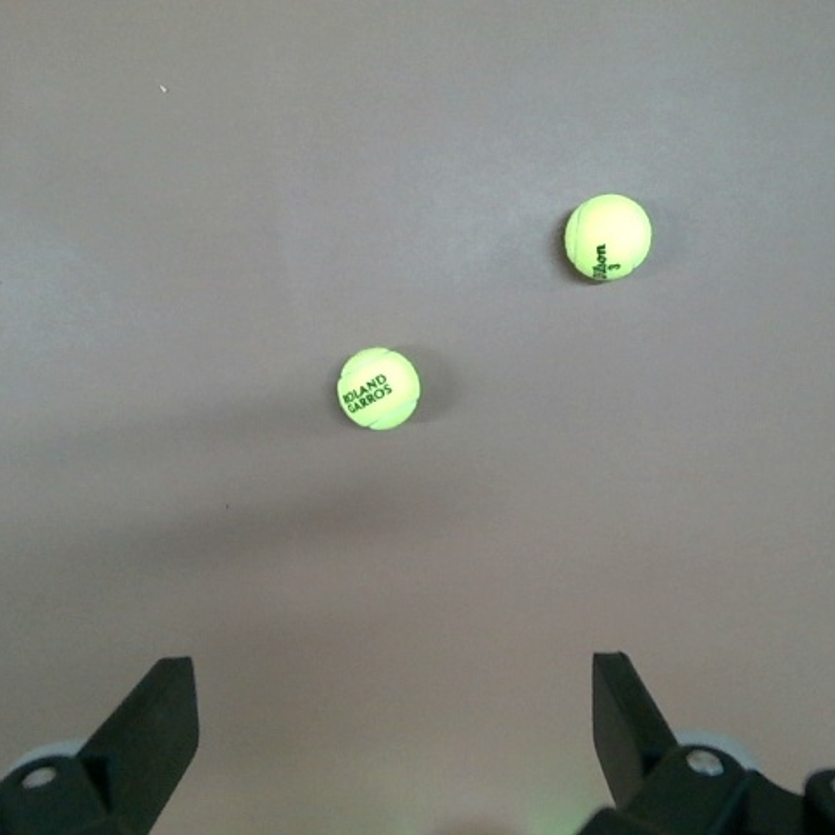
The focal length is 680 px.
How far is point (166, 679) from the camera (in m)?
0.139
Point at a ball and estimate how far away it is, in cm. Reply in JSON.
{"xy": [611, 225], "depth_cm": 52.1}
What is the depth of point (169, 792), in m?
0.135
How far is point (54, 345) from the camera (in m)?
0.594
